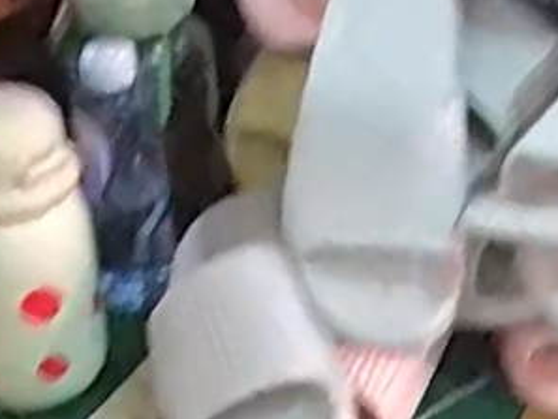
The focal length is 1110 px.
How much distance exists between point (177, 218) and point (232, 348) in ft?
0.58

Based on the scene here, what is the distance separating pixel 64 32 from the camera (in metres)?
0.81

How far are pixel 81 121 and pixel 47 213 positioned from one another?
11.1 cm

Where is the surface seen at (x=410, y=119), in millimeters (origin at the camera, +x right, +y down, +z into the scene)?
(78, -54, 661)

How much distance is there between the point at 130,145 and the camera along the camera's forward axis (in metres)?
0.77

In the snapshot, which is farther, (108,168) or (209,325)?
(108,168)

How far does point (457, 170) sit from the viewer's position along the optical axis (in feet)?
2.10

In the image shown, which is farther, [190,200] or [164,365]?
[190,200]

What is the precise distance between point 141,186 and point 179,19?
0.12m

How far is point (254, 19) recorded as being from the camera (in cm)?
92.5

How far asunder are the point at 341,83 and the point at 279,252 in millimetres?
118

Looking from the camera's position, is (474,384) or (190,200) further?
(190,200)

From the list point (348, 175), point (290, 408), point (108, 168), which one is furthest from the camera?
point (108, 168)

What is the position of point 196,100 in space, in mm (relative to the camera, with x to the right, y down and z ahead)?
(-59, -79, 824)

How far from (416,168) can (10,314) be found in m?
0.25

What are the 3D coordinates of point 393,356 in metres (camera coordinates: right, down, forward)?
(0.069, 0.088, 0.662)

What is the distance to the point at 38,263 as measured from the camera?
0.65m

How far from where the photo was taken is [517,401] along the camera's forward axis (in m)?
0.67

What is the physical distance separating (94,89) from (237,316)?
0.607ft

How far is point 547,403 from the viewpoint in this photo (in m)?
0.67

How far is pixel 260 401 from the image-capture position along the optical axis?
2.022 ft

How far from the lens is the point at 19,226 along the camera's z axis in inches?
25.05

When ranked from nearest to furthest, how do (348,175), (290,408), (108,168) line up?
(290,408) → (348,175) → (108,168)
